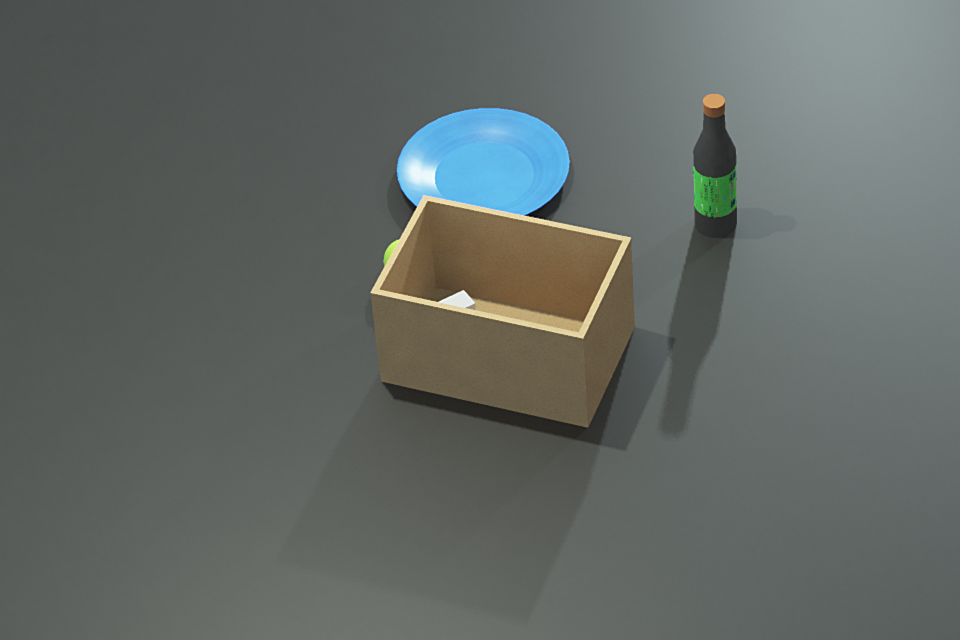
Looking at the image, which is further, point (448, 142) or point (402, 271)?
point (448, 142)

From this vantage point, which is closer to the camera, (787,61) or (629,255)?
(629,255)

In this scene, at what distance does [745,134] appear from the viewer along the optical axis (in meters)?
4.809

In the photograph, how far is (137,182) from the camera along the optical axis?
15.803ft

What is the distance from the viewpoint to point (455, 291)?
460.7cm

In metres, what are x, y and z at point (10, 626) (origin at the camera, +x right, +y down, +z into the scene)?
(-0.605, 0.395, 4.224)

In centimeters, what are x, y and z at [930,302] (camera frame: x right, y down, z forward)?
(62.3, -2.4, 453.8)

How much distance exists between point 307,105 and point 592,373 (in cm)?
78.5

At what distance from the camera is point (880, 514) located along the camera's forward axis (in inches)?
168.02

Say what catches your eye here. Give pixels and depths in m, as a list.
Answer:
- bottle (715, 173): 4.570 m

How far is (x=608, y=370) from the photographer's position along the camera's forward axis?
4451 mm

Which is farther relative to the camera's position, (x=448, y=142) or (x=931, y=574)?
(x=448, y=142)

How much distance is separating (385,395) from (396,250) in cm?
20.3

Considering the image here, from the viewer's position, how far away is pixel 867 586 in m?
4.183

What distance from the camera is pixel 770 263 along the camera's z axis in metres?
4.613

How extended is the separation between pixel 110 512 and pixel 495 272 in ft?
2.085

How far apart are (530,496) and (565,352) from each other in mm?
196

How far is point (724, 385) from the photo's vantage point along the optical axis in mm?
4450
